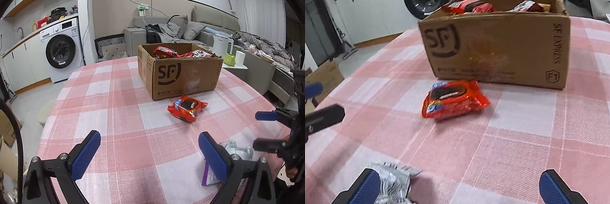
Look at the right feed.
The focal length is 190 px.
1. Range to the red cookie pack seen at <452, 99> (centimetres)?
About 24.9 centimetres from the camera.
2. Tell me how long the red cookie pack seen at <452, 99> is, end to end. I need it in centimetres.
8.2 centimetres end to end.
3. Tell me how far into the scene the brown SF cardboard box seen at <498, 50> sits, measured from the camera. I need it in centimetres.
25.7 centimetres.
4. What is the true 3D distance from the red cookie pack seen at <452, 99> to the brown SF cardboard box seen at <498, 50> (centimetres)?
Around 9.5 centimetres, point to point.
